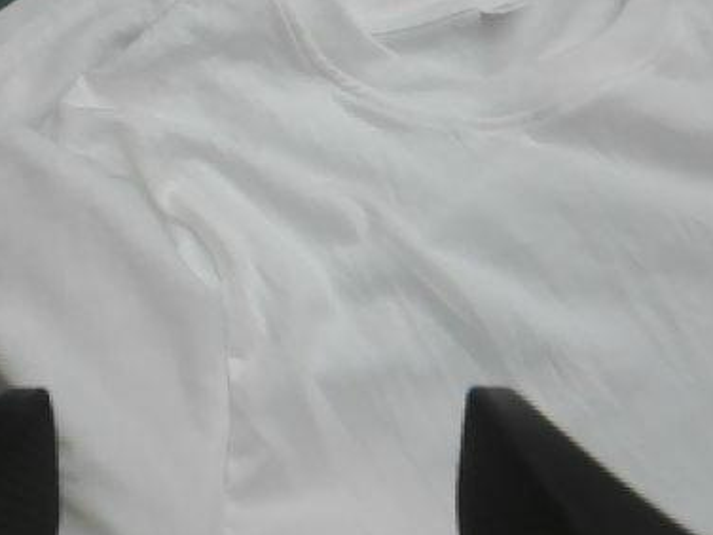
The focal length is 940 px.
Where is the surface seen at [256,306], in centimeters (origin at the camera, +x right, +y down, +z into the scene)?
(-3.5, 1.4, 32.8)

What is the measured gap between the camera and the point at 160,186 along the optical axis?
0.33 m

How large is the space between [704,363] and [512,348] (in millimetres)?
69

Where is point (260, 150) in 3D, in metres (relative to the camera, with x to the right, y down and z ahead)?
(-0.035, -0.043, 0.345)

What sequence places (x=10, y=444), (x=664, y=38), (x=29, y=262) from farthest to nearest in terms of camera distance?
1. (x=664, y=38)
2. (x=29, y=262)
3. (x=10, y=444)

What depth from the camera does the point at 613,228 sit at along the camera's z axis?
36.0 centimetres

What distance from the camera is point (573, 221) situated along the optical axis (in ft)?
1.18

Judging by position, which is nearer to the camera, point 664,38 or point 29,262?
point 29,262

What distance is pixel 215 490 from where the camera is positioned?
289mm

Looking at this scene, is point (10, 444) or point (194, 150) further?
point (194, 150)

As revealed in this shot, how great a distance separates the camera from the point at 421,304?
34.0cm

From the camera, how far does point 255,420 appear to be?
1.038 feet

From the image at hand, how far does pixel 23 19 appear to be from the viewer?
34.2cm

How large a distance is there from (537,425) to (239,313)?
0.740 feet

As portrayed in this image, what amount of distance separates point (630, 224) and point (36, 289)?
215mm

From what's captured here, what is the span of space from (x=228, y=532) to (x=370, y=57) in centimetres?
18.5

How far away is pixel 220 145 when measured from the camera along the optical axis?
0.34 metres

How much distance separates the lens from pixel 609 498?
0.09 metres

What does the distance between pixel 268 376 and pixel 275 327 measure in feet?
0.06

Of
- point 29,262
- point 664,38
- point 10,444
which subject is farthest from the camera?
point 664,38

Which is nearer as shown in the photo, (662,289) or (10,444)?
(10,444)

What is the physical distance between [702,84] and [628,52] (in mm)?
31

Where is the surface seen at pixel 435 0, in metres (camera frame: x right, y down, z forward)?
(0.032, -0.108, 0.378)
